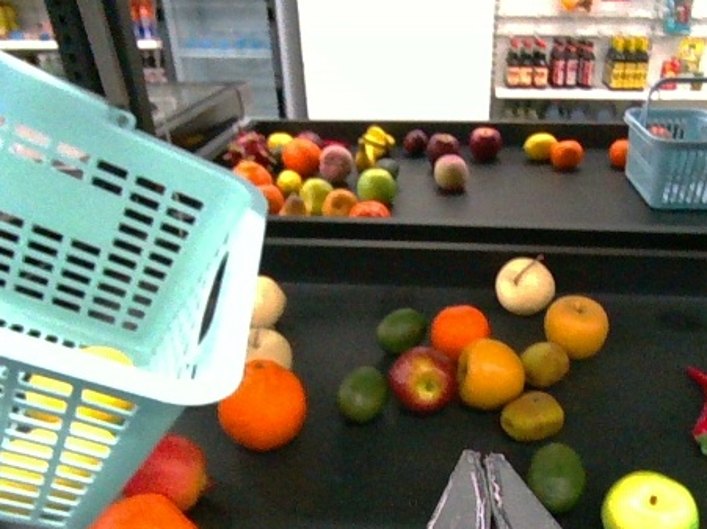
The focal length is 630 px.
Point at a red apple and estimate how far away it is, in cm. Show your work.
Position in the image: (420, 374)
Edges: (389, 379), (455, 379)
Size in the image = 455 − 389 = 66 px
Actual size ≈ 7.9 cm
Distance from the camera = focal length × actual size / size in the image = 630 × 7.9 / 66 = 75.4 cm
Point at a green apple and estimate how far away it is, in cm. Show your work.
Position in the image: (648, 509)
Edges: (602, 520), (698, 520)
Size in the image = 698 − 602 = 96 px
Actual size ≈ 8.3 cm
Distance from the camera = focal length × actual size / size in the image = 630 × 8.3 / 96 = 54.5 cm
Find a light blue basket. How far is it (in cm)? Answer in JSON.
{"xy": [93, 233], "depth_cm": 53.6}
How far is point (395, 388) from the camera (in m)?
0.756
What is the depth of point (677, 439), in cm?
72.5
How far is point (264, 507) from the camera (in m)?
0.631
